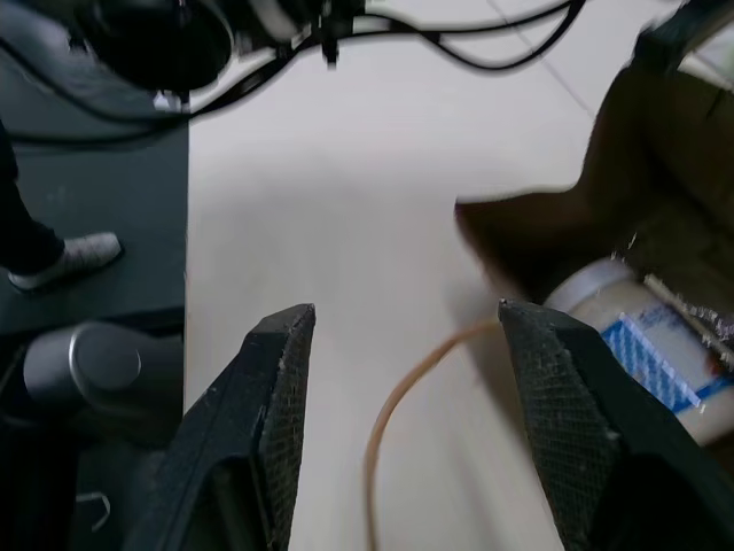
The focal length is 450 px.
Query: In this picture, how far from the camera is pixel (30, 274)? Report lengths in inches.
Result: 40.3 in.
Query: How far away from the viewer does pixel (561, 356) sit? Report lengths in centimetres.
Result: 7.2 cm.
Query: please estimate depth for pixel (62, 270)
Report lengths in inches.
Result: 42.4 in.
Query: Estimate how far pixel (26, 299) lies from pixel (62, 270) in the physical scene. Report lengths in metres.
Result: 0.138 m.
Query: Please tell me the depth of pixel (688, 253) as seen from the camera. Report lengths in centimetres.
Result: 20.3 cm.
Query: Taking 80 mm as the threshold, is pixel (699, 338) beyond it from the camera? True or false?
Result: True.
